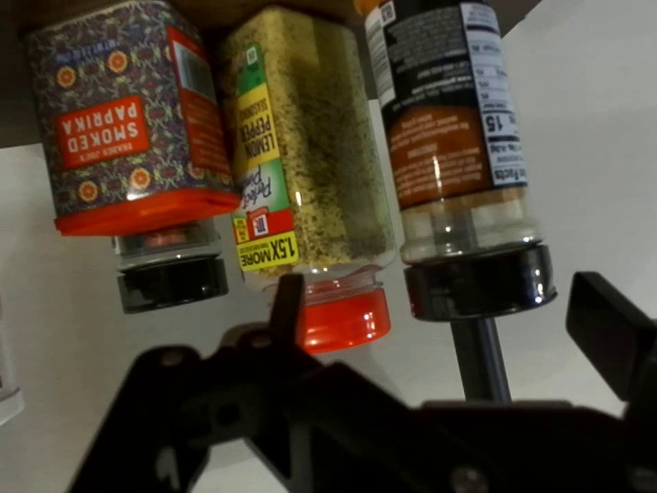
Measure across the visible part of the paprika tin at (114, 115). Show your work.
True span ≈ 6.7 cm
Edge pixels: (40, 129), (214, 98)
Span in the image = √((214 − 40)² + (129 − 98)²) = 177 px
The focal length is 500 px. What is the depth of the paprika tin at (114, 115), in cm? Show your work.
Depth = focal length × true span ÷ span in the image = 500 × 6.7 ÷ 177 = 18.9 cm
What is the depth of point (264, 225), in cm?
21.7
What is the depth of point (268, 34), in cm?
20.8
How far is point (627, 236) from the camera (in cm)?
50.7
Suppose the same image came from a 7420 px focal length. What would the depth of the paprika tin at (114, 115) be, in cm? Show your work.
Depth = focal length × true span ÷ span in the image = 7420 × 6.7 ÷ 177 = 280.9 cm
